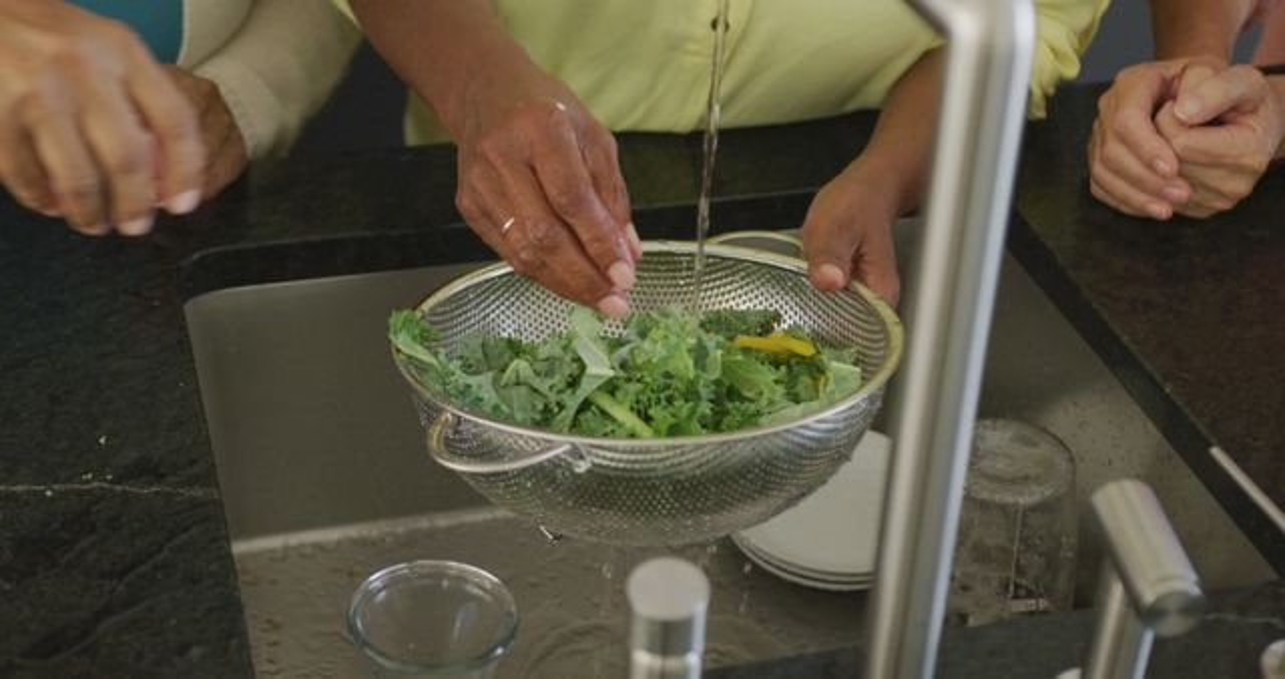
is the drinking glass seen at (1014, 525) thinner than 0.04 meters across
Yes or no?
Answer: No.
